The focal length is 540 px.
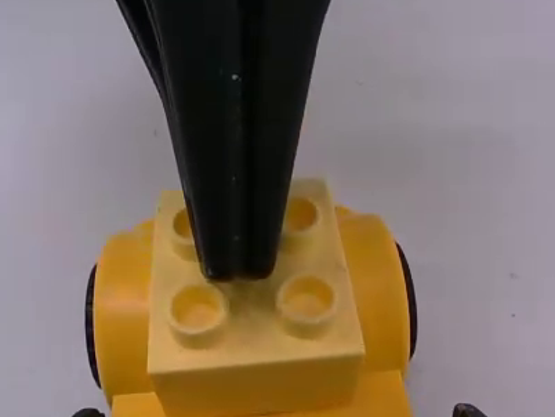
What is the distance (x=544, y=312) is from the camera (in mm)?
125

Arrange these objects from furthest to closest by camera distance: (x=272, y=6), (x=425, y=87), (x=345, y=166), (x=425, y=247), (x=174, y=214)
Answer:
(x=425, y=87) → (x=345, y=166) → (x=425, y=247) → (x=174, y=214) → (x=272, y=6)

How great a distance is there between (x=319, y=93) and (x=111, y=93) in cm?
6.9

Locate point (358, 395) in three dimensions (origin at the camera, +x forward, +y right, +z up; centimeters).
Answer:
(8.7, 1.3, -3.1)

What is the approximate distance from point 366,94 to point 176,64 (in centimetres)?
12.5

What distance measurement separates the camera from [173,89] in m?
0.066

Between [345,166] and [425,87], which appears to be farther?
[425,87]

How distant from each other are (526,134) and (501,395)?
8.9 cm

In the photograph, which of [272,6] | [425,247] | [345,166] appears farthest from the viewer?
[345,166]

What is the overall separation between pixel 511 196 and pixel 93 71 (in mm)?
142

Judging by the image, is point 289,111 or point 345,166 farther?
point 345,166

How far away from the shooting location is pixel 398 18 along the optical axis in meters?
0.214

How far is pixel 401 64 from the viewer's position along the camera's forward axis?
0.635 ft

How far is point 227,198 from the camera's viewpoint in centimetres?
7.2

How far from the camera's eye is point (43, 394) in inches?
4.40

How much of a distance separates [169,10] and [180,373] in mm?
46

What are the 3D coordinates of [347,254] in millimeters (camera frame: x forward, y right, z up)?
(96, 12, -8)

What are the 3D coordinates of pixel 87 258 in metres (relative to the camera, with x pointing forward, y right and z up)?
(0.136, -0.048, -0.013)

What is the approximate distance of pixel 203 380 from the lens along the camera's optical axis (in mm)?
74

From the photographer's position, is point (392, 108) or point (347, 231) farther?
point (392, 108)

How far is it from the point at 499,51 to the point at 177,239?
16.2 centimetres

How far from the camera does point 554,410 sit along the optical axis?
4.31 inches

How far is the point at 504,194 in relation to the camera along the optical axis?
5.94 inches
